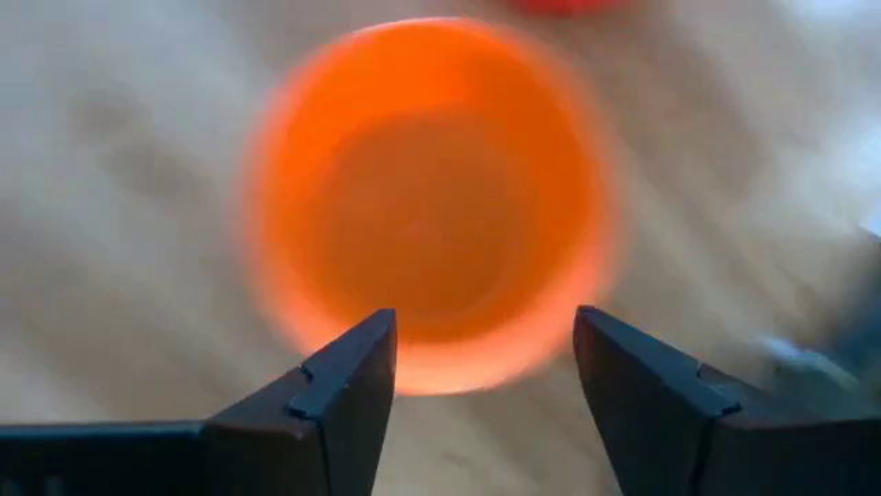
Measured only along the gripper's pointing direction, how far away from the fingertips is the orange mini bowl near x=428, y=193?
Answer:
8.4 centimeters ahead.
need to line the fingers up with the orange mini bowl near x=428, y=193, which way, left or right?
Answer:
The orange mini bowl near x=428, y=193? left.
